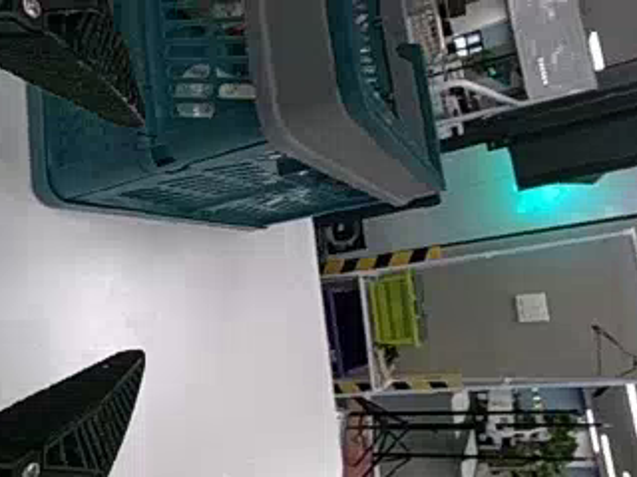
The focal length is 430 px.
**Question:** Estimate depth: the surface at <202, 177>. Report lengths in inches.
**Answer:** 12.4

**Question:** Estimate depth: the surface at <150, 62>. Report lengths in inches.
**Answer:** 10.5

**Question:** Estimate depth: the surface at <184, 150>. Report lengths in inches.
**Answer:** 10.1

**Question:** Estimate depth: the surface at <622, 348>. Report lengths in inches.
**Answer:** 72.0

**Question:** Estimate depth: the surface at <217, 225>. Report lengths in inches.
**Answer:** 18.8

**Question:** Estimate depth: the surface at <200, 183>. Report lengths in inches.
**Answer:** 13.0

